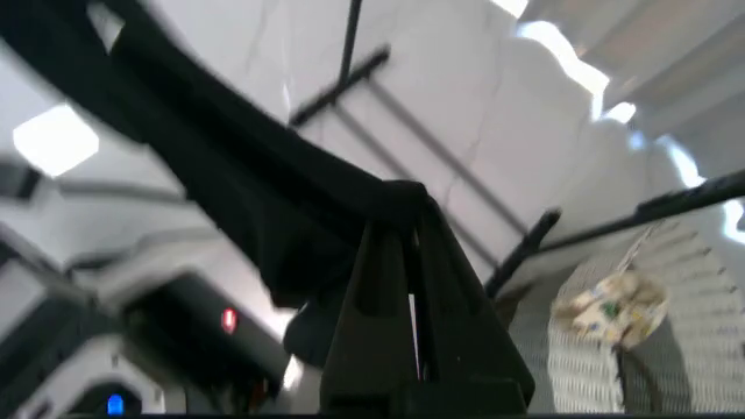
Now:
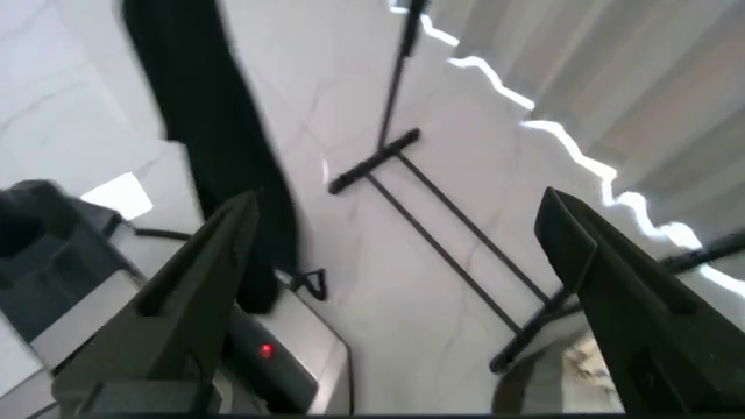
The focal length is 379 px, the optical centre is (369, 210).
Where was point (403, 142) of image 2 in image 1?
[371, 62]
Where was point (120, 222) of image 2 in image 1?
[40, 180]
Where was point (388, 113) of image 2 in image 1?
[353, 26]
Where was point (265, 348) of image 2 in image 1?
[229, 314]
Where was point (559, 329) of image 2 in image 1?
[542, 264]
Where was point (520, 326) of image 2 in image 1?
[500, 260]
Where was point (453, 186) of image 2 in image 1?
[429, 112]
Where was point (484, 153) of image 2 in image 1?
[463, 71]
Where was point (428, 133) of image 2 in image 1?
[400, 51]
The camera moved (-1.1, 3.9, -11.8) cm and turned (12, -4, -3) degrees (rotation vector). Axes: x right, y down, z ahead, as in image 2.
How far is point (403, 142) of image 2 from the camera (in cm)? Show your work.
Same point in image 1: (371, 62)
Lens distortion: small
Corrected for the turn = (371, 62) rotated by (-12, 4, 3) degrees = (402, 148)
Disparity in y = 148 - 142 = 6 px, too small to triangulate
Depth ≈ 131.5 cm
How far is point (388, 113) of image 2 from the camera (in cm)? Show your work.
Same point in image 1: (353, 26)
Lens distortion: small
Corrected for the turn = (353, 26) rotated by (-12, 4, 3) degrees = (387, 116)
Disparity in y = 116 - 113 = 3 px, too small to triangulate
Depth ≈ 107.3 cm
